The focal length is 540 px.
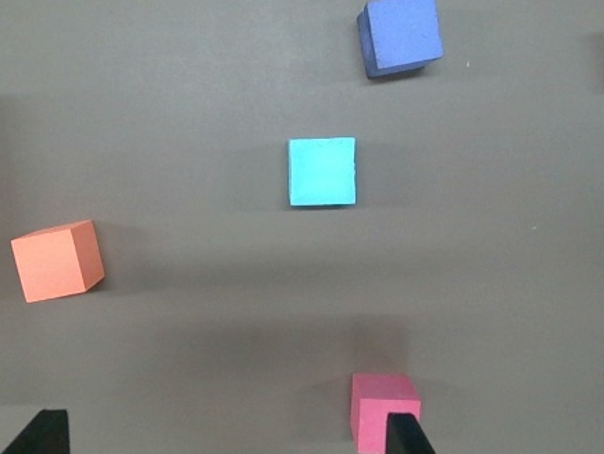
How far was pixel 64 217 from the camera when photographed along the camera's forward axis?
54.6 centimetres

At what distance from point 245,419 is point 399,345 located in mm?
186

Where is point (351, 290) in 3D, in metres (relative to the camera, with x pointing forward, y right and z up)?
(0.571, 0.051, -0.067)

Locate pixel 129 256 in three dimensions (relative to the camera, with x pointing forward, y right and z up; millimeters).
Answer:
(555, -181, -31)

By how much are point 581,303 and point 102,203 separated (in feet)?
1.680

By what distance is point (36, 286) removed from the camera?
1.618ft

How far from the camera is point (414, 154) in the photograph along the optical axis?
55.3 centimetres

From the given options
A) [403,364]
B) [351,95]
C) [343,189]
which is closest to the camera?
[343,189]

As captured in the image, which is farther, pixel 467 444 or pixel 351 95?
pixel 467 444

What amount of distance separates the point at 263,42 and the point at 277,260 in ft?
0.724

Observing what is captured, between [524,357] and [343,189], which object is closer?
[343,189]

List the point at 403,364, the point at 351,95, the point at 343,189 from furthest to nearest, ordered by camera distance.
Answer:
the point at 403,364 → the point at 351,95 → the point at 343,189

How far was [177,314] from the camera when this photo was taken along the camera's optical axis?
22.31 inches

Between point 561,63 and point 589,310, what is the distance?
0.842 ft

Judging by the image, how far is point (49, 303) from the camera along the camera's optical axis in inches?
22.02

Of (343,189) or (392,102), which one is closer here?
(343,189)

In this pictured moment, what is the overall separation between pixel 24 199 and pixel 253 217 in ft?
0.790

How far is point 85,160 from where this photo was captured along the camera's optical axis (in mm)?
538

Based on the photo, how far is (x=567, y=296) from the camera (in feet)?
1.909

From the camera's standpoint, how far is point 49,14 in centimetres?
51.5

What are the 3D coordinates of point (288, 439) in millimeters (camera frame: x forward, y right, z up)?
(593, -16, -234)

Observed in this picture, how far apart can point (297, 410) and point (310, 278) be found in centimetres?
14.8

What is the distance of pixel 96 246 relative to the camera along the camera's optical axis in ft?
1.799
